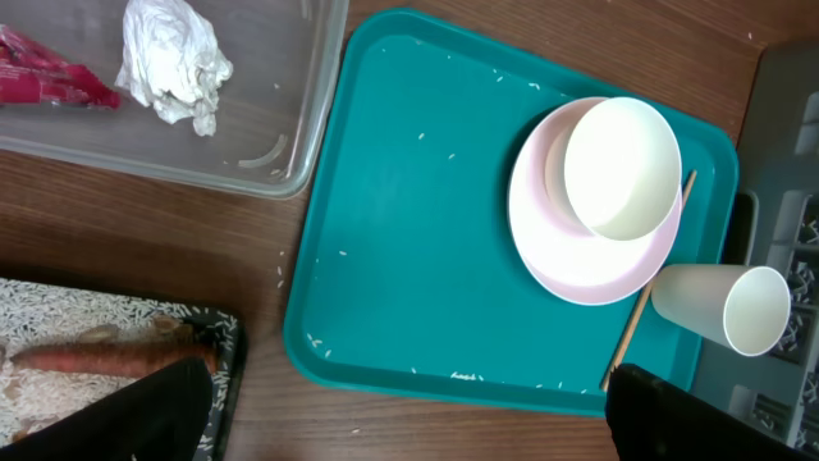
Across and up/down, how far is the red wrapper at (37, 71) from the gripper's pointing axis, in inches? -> left: 8.7 / up: 2.0
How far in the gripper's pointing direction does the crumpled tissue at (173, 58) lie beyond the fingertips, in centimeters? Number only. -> 20.5
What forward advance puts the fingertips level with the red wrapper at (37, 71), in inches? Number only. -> 7.5
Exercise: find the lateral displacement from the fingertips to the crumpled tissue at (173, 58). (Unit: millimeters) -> left: 147
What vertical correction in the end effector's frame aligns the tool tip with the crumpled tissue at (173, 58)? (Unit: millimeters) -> up: 56
